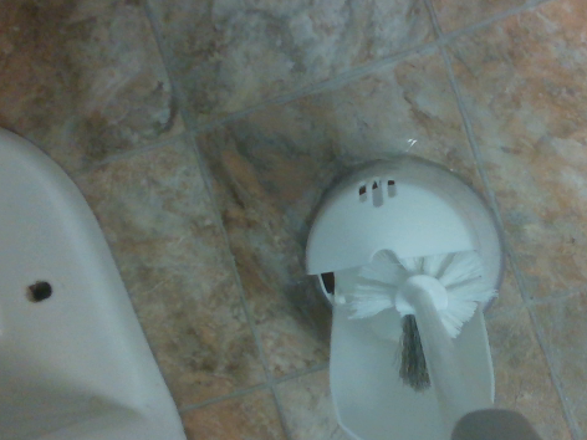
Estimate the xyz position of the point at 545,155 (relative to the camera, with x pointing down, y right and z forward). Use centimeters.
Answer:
(-4.5, 17.5, 51.9)

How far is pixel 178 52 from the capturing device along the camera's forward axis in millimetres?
570

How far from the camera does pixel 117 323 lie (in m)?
0.566

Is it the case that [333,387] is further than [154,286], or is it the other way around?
[154,286]

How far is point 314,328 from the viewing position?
55.6 centimetres

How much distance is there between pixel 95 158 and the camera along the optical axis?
1.918 feet

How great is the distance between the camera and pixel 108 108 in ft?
1.903

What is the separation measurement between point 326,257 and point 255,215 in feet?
0.621

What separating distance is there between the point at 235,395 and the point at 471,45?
308mm

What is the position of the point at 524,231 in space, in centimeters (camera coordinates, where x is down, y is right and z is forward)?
(0.8, 16.2, 52.4)

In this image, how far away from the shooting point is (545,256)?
20.53 inches

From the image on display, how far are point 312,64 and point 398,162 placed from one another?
9.7 cm

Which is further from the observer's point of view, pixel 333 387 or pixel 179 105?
pixel 179 105

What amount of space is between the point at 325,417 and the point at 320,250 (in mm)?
217

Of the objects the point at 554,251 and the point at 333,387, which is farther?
the point at 554,251

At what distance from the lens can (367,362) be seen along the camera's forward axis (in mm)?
430

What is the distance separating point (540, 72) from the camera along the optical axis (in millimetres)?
518

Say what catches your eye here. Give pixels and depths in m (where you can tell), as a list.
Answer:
- toilet brush (440, 349)
- small white brush holder (394, 213): 0.369 m
